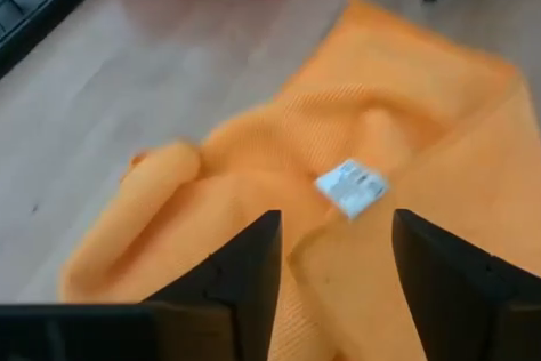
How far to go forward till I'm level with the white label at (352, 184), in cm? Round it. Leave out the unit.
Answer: 5
